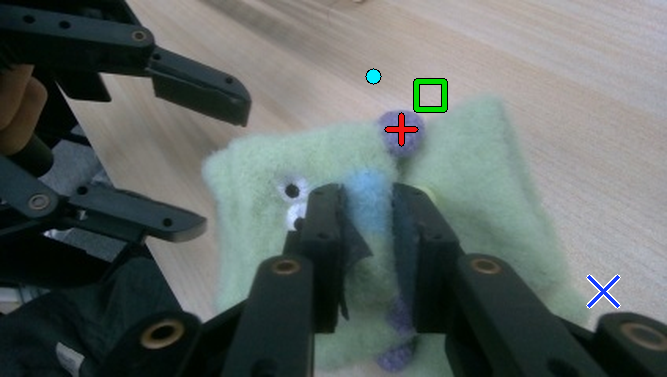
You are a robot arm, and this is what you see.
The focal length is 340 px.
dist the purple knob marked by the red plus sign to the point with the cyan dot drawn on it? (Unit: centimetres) Straight-line distance, the purple knob marked by the red plus sign to the point with the cyan dot drawn on it: 6.5 cm.
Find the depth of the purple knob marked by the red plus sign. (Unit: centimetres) The photo places the purple knob marked by the red plus sign at a depth of 11.6 cm.
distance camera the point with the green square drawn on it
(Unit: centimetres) The scene depth at the point with the green square drawn on it is 15.5 cm.
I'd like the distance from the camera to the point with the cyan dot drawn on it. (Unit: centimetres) In camera coordinates, the point with the cyan dot drawn on it has a depth of 17.0 cm.
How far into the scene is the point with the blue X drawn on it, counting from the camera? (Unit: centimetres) From the lens, the point with the blue X drawn on it is about 10.8 cm away.
